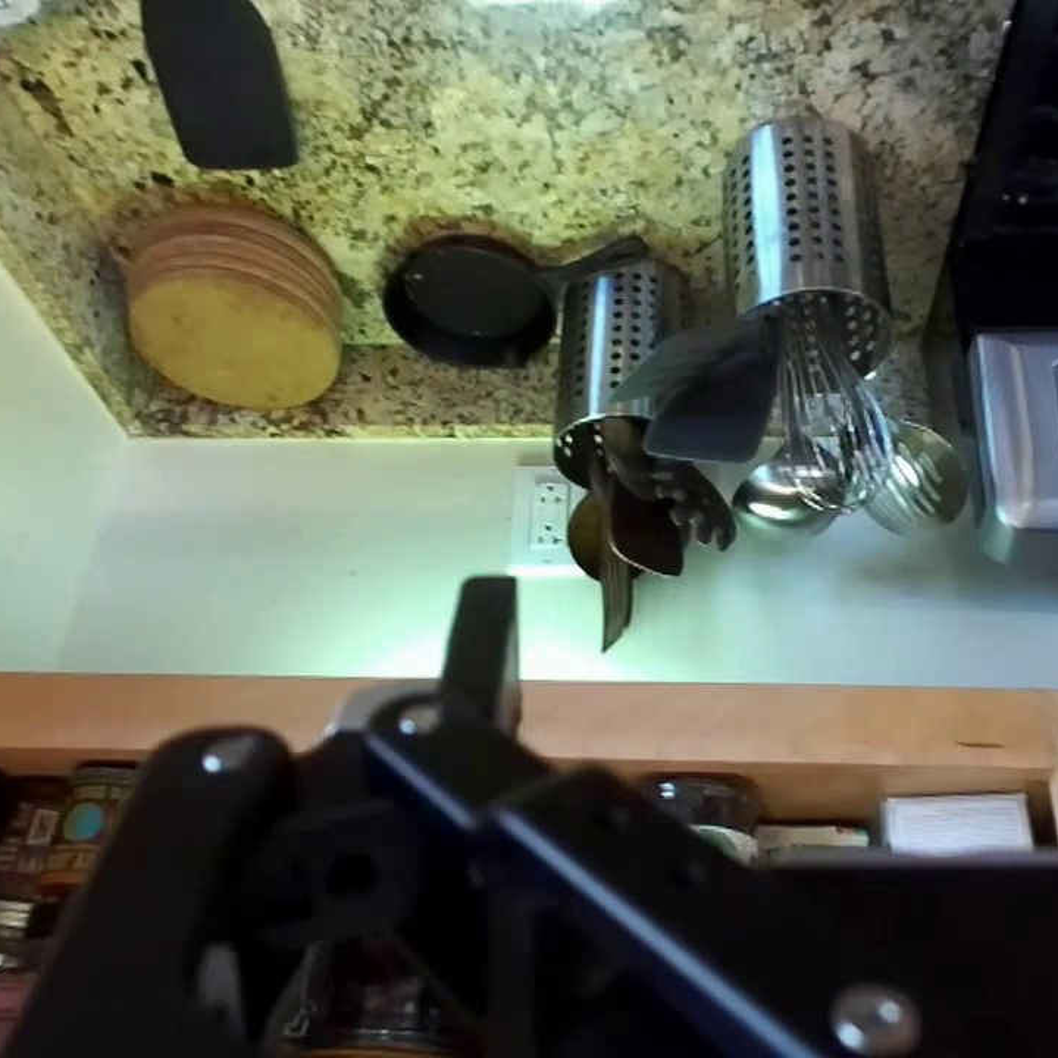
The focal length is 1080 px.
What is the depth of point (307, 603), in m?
0.954
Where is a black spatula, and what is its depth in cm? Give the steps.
Position in the image: (224, 71)
Opposite edges: (163, 99), (280, 64)
Span in pixels = √((280 - 163)² + (99 - 64)²) = 122 px
Actual span ≈ 9.8 cm
Depth = focal length × actual span / span in pixels = 1080 × 9.8 / 122 = 86.8 cm
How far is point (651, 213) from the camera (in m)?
0.922
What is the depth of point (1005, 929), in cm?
8.9
